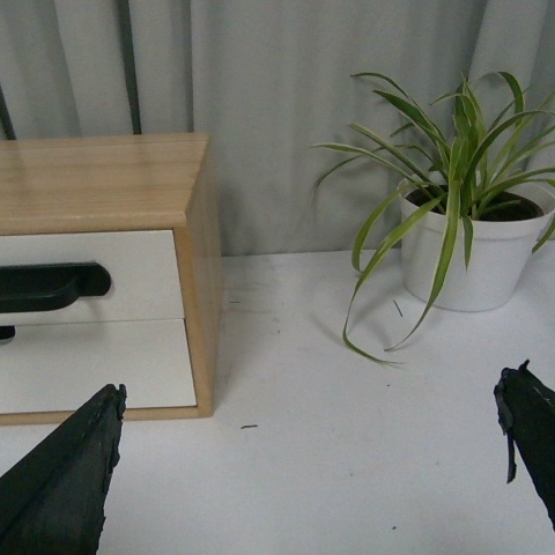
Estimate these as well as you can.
As the camera sees it, are both 'the gripper isn't right of the black handle' and 'the black handle isn't left of the gripper' true?
=> No
To get the black handle out of the picture by the shortest sideways route, do I slide it left or right?
=> Left
